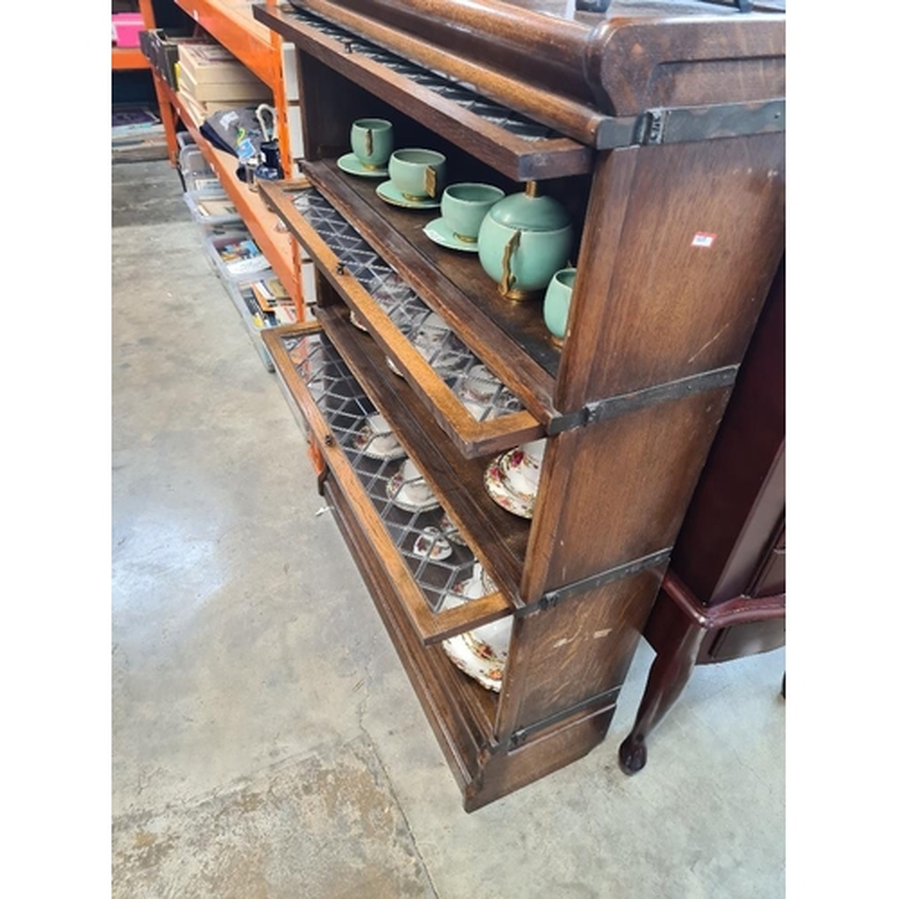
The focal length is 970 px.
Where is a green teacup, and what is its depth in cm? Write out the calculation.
Location: (558, 304)
Endpoints: (554, 342), (563, 268)
Size in the image = sqrt((563 - 554)^2 + (342 - 268)^2) = 75 px
Actual size ≈ 9.6 cm
Depth = focal length * actual size / size in the image = 970 * 9.6 / 75 = 124.2 cm
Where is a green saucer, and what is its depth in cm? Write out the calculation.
Location: (403, 200)
Endpoints: (376, 189), (436, 207)
Size in the image = sqrt((436 - 376)^2 + (207 - 189)^2) = 63 px
Actual size ≈ 10.3 cm
Depth = focal length * actual size / size in the image = 970 * 10.3 / 63 = 158.6 cm
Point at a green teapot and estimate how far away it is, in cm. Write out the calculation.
Location: (525, 241)
Endpoints: (509, 299), (536, 182)
Size in the image = sqrt((536 - 509)^2 + (299 - 182)^2) = 120 px
Actual size ≈ 16.4 cm
Depth = focal length * actual size / size in the image = 970 * 16.4 / 120 = 132.6 cm
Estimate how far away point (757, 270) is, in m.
1.194
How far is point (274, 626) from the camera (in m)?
2.050
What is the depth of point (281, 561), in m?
2.199
